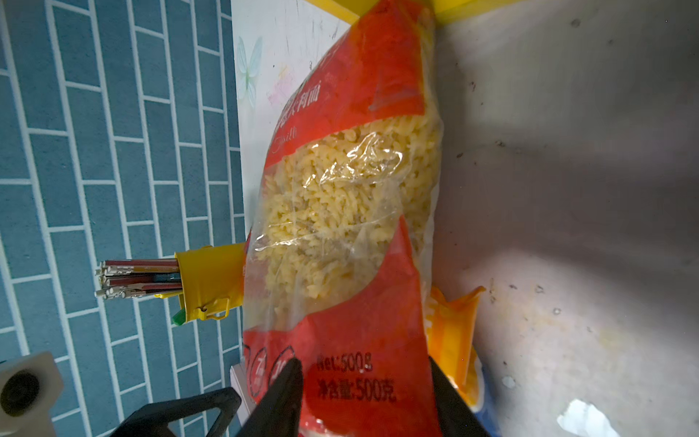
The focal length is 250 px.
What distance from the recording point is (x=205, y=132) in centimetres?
44.7

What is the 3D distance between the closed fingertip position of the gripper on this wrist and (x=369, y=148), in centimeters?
8.8

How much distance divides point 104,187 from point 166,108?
0.485 ft

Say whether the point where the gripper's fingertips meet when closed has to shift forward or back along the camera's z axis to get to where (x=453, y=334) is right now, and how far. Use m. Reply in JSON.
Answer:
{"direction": "forward", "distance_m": 0.018}

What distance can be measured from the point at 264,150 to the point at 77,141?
0.864 ft

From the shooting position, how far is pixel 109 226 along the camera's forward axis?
1.261 ft

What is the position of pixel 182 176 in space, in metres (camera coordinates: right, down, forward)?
(-0.306, -0.083, 0.435)

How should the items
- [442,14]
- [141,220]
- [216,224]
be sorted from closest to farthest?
[442,14], [141,220], [216,224]

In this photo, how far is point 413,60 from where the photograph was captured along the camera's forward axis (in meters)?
0.117

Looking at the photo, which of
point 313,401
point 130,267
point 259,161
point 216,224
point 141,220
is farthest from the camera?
point 216,224

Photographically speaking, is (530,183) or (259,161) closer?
(530,183)

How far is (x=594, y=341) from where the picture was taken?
10.7 centimetres

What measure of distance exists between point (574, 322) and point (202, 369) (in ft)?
2.062

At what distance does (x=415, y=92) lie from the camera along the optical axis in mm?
112

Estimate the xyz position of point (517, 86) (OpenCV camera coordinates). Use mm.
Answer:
(78, -63, 118)

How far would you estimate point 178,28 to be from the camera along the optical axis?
0.400 meters

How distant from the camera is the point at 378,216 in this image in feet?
0.376

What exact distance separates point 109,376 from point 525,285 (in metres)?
0.619

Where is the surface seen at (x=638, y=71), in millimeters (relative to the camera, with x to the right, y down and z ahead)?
(104, -54, 90)

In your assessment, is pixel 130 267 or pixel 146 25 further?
pixel 146 25

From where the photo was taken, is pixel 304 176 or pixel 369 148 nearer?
pixel 369 148

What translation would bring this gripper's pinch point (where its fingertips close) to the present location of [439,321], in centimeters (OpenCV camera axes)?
(4.1, -0.9, 2.1)

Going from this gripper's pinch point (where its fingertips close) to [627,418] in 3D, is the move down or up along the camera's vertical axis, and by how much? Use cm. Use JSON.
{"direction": "down", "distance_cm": 2.4}

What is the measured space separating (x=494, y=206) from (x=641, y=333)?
0.233ft

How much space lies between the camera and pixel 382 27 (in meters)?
0.121

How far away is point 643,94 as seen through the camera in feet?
0.294

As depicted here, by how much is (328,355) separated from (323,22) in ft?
0.843
